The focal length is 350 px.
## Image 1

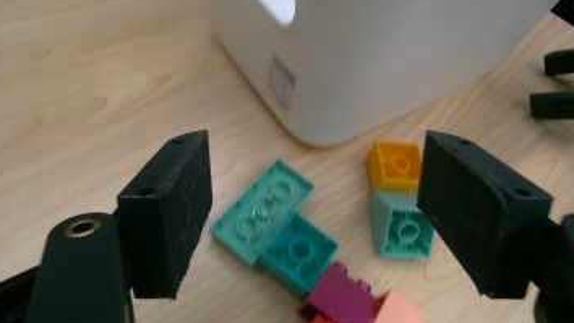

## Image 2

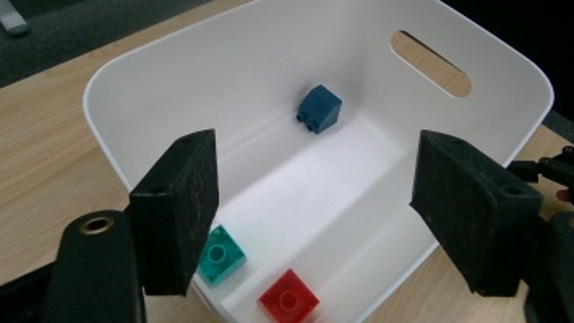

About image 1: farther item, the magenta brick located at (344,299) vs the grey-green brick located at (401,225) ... grey-green brick
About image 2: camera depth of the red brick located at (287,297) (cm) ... 26
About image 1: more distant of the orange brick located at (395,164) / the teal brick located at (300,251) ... orange brick
